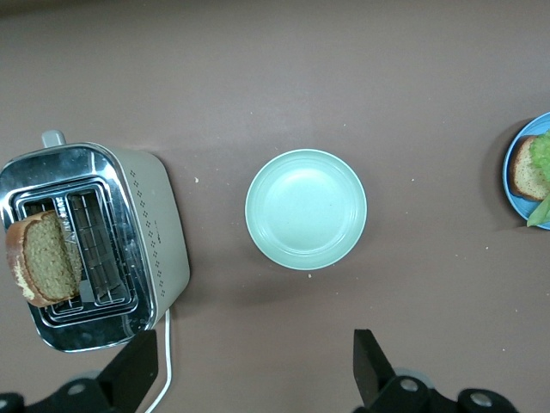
What would you say the width of the mint-green plate is? Round it.
Answer:
20 centimeters
Give the true size of the slice at (46, 268) along its longest axis. Round it.
Answer:
10 centimeters
When you look at this picture and think about how far things are from the camera, which would you say is nearer, the mint-green plate or the slice at (46, 268)?
Answer:
the slice
Can you tell how far the toaster is from the camera? Round it.
Answer:
38 centimeters
